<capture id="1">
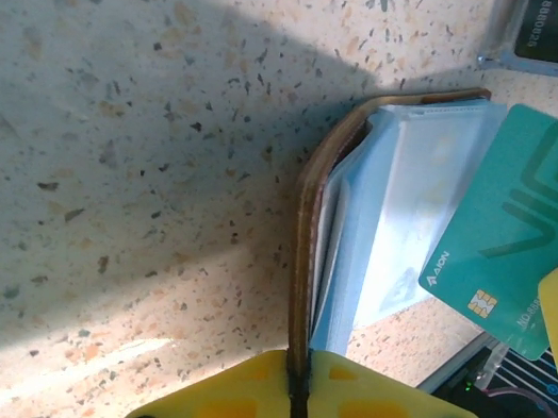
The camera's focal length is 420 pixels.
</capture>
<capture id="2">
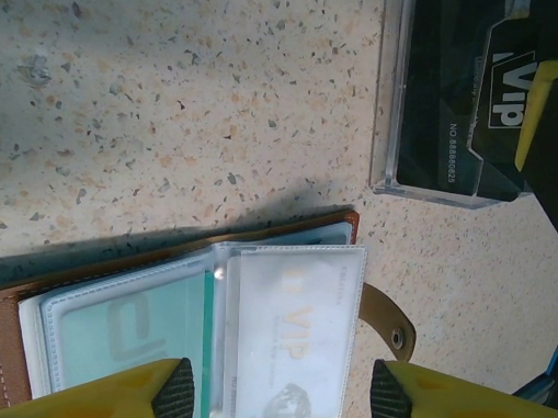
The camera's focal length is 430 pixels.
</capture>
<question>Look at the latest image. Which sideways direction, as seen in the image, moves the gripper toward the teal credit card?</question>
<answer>left</answer>
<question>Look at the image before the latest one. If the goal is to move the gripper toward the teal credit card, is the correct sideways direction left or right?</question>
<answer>right</answer>
